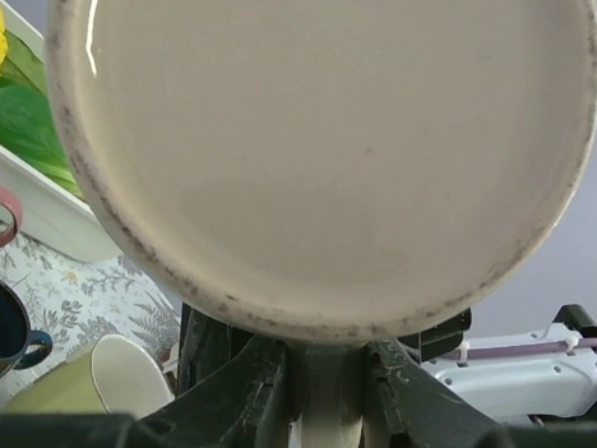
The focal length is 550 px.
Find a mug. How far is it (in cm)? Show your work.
Pixel: (325, 137)
Endpoints: (64, 144), (592, 144)
Span in pixels = 592 − 64 = 528 px
Actual span ≈ 7.4 cm
Distance from the camera = focal length × actual span / span in pixels = 550 × 7.4 / 528 = 7.7 cm
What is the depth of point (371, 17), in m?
0.079
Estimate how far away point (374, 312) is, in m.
0.079
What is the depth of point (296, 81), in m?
0.078
